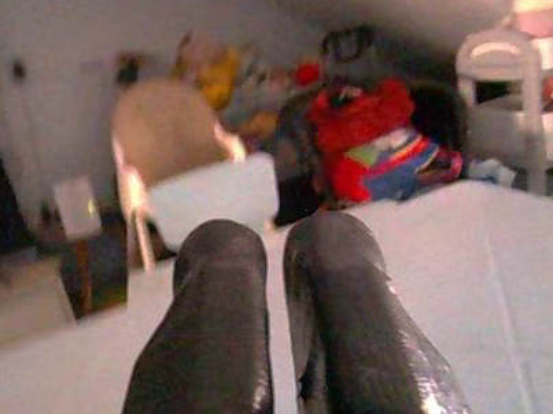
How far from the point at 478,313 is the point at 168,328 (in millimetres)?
402

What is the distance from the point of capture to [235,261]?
3.37 inches

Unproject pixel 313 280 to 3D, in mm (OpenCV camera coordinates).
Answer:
(5, 10, 77)

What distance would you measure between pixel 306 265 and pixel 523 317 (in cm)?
38.3

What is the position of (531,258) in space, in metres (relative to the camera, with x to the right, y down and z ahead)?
(0.220, 0.045, 0.499)

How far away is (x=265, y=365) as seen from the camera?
0.07 metres

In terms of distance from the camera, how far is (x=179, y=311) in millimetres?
73

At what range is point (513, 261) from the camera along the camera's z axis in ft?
1.64

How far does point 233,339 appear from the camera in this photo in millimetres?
66

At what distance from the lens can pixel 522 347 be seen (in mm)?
383

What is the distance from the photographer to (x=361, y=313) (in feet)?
0.23

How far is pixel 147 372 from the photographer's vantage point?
0.07 meters

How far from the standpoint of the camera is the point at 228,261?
85 mm

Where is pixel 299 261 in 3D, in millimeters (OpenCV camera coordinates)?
(3, 8, 86)

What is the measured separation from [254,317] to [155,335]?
0.01m
